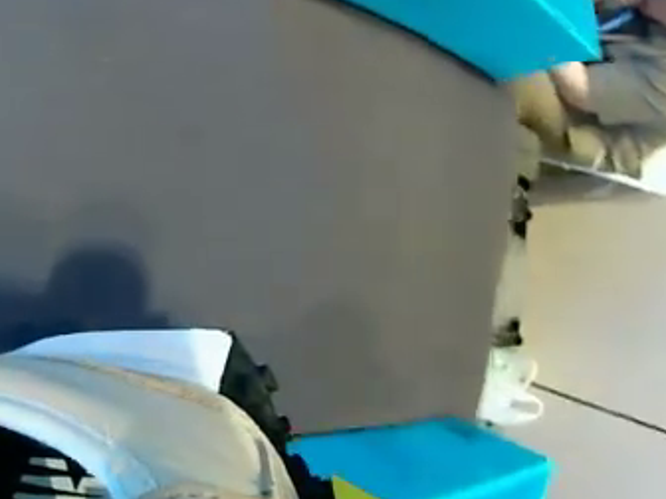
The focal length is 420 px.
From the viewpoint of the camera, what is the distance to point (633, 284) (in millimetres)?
1146

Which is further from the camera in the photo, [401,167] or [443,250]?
[443,250]

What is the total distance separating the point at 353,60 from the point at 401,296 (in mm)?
225

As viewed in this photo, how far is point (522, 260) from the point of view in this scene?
160.3cm

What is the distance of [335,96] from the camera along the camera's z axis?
34.9 cm

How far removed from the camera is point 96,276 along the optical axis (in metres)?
0.257

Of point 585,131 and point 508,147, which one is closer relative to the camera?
point 508,147

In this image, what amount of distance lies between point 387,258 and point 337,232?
5.7cm

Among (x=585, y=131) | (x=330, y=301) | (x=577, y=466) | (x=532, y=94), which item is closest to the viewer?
(x=330, y=301)

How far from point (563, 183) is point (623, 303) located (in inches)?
19.86

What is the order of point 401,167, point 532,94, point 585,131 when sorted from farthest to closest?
point 585,131 → point 532,94 → point 401,167

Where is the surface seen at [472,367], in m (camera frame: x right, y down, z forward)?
(0.162, 0.129, 0.447)

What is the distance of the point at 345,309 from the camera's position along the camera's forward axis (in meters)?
0.359

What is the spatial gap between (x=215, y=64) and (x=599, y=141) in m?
1.066

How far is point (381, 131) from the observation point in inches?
14.69

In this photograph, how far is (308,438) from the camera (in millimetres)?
336

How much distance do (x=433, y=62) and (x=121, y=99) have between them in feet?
1.000

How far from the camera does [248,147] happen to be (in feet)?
1.024

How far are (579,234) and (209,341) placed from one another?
1.566m

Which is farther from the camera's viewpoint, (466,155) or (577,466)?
(577,466)

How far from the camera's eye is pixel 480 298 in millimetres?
448

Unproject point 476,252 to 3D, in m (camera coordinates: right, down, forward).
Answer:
(0.157, -0.001, 0.441)

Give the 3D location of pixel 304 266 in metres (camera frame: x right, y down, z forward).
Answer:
(-0.023, 0.014, 0.338)
